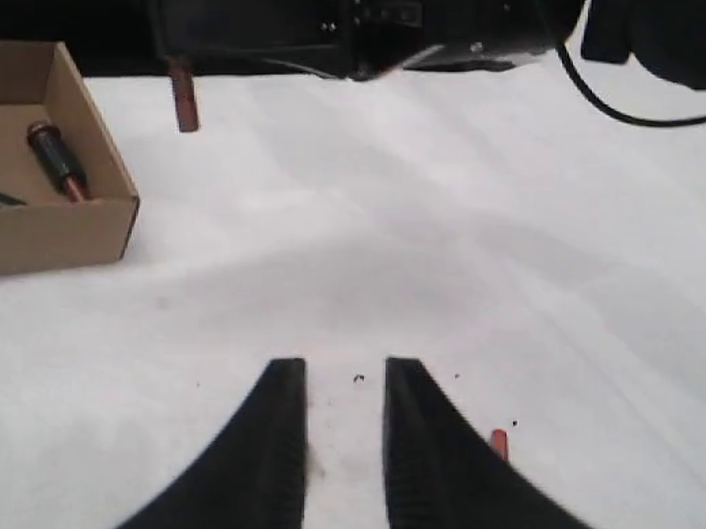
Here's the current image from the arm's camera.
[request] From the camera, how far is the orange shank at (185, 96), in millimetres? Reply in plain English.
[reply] Relative to the camera, the orange shank at (185, 96) sits at a depth of 277 millimeters.
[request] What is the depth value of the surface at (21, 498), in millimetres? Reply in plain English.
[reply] The surface at (21, 498) has a depth from the camera of 278 millimeters.
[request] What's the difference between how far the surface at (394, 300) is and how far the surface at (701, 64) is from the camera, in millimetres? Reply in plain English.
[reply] The range offset of the surface at (394, 300) beyond the surface at (701, 64) is 162 millimeters.
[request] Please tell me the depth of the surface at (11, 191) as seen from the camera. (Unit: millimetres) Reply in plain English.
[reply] The camera depth at the surface at (11, 191) is 384 millimeters.
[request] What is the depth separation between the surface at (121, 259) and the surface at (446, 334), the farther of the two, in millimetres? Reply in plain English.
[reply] The extra depth of the surface at (446, 334) over the surface at (121, 259) is 70 millimeters.
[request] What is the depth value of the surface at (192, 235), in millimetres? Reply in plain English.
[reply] The camera sees the surface at (192, 235) at a depth of 423 millimeters.
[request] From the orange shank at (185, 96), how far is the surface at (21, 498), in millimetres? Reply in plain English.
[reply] The distance from the orange shank at (185, 96) to the surface at (21, 498) is 178 millimeters.
